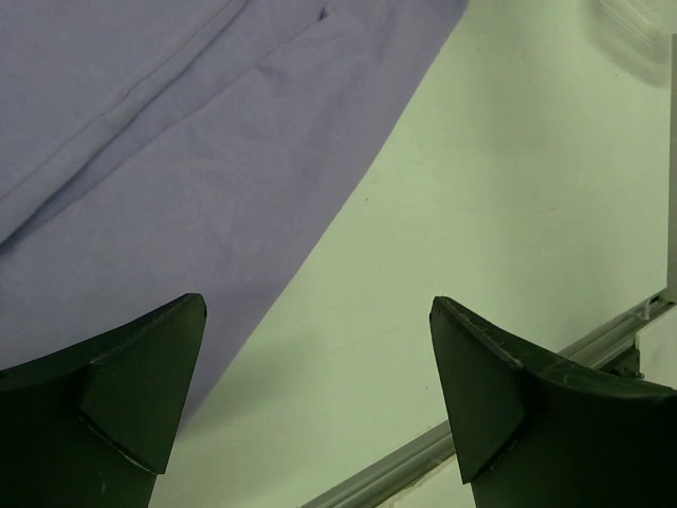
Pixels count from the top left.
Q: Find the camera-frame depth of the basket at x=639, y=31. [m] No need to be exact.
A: About 0.49 m from the camera.
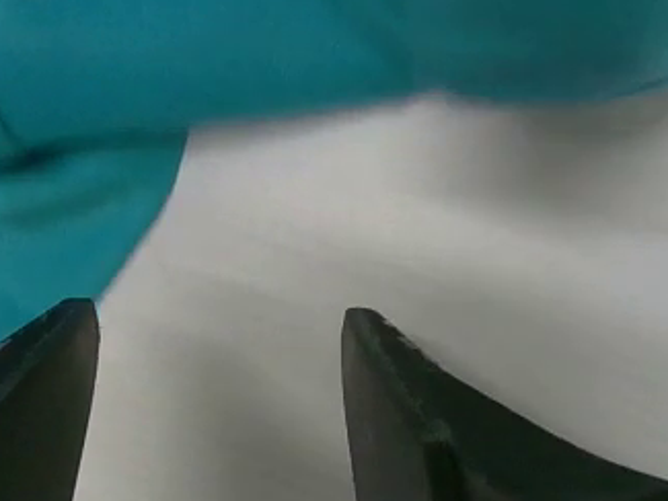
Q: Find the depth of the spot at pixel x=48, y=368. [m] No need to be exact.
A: About 0.11 m from the camera.
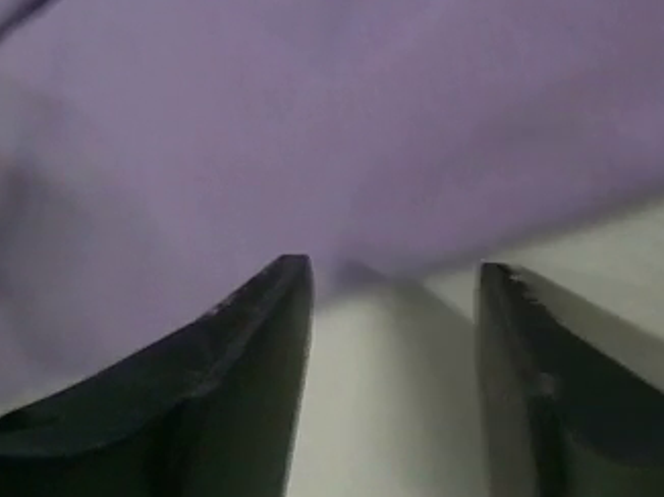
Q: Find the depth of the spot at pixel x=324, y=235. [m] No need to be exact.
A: About 0.18 m from the camera.
